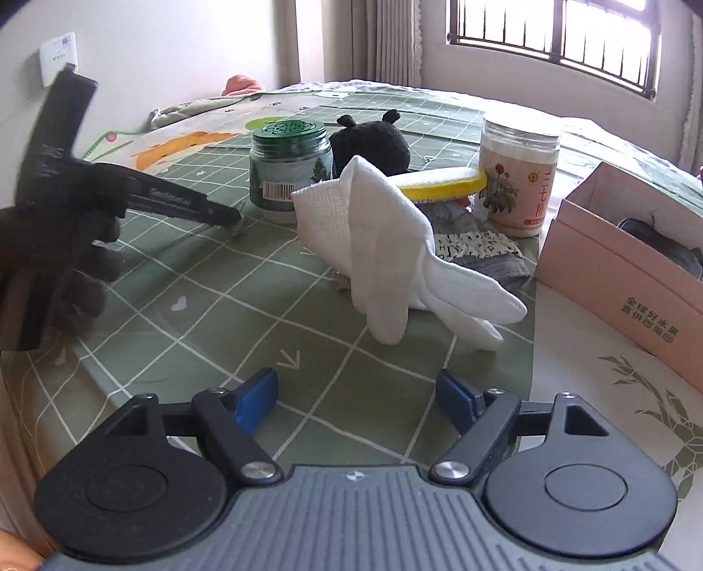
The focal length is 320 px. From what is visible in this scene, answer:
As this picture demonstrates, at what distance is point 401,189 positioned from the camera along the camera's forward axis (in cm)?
21.3

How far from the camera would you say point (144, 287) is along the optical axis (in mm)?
218

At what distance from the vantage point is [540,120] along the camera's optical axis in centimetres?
73.3

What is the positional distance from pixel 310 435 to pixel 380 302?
71 mm

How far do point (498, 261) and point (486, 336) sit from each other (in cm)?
6.5

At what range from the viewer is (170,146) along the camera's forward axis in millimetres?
564

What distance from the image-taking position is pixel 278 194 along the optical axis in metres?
0.261

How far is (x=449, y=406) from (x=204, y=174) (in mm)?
421

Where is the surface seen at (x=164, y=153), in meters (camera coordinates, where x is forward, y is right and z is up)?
(0.520, -0.376, 0.282)

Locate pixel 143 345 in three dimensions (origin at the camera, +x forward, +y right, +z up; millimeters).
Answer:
(179, -137, -31)

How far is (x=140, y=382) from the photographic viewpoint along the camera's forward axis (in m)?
0.159

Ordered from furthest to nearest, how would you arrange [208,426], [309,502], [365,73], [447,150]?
[365,73], [447,150], [208,426], [309,502]

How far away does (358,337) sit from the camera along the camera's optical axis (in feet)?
0.609

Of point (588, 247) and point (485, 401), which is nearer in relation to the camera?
point (485, 401)

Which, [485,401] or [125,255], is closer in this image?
[485,401]

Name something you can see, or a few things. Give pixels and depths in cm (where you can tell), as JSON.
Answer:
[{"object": "patterned grey cloth", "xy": [478, 250], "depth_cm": 20.4}, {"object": "green-lidded jar", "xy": [290, 164], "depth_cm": 24.8}, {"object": "clear-lidded jar", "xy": [518, 171]}, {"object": "white glove", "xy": [395, 250], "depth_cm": 13.8}, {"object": "yellow-rimmed round lid", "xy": [443, 179], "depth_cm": 21.9}, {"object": "black plush toy", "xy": [371, 141], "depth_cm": 30.0}]

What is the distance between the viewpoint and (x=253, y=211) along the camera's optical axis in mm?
299

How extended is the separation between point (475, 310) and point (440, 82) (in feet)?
7.045
